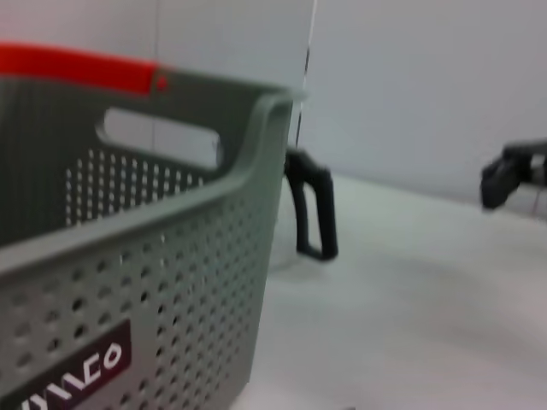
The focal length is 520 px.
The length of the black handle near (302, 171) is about 4 in.
